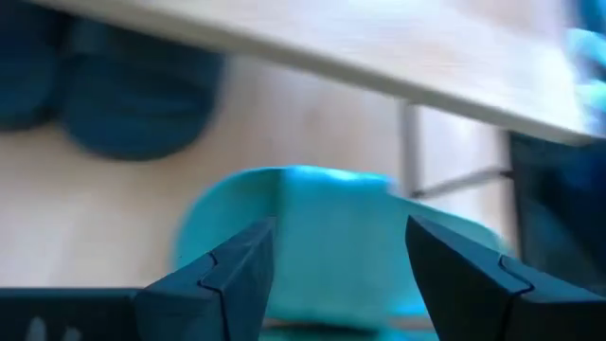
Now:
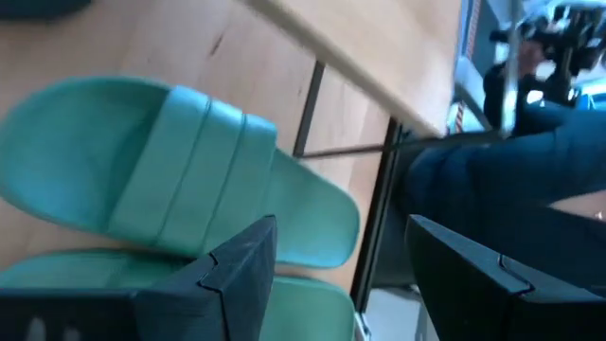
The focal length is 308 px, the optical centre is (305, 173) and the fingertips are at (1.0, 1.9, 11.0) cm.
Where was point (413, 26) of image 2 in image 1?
[499, 24]
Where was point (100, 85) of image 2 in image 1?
[232, 183]
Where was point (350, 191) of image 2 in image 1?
[483, 219]
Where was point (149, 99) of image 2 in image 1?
[269, 183]
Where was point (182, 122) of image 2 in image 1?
[303, 196]
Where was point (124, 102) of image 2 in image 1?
[252, 191]
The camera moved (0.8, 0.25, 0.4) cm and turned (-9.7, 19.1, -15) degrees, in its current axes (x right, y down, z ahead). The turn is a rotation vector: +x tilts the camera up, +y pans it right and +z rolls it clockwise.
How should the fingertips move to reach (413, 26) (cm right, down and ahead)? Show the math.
Match in image 1: (499, 24)
Lens distortion: small, but there's too little parallax to triangulate reliably
Depth by eye ≈ 16.3 cm
Right of the camera = (x − centre x) × depth / focal length = (413 − 305) × 16.3 / 308 = 5.7 cm
Down from the camera = (y − centre y) × depth / focal length = (26 − 173) × 16.3 / 308 = -7.8 cm
Offset = (right, down, depth) − fingertips = (5.7, -7.8, 16.3) − (1.0, 1.9, 11.0) = (4.7, -9.7, 5.3) cm
Between the fingers? no
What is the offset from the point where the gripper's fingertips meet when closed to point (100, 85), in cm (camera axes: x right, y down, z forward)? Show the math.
Match in image 1: (232, 183)
Lens distortion: small, but there's too little parallax to triangulate reliably
Depth by eye ≈ 16.7 cm
Right of the camera ≈ -11.3 cm
Down from the camera ≈ -4.8 cm
Offset = (right, down, depth) − fingertips = (-11.3, -4.8, 16.7) − (1.0, 1.9, 11.0) = (-12.3, -6.7, 5.7) cm
Between the fingers? no
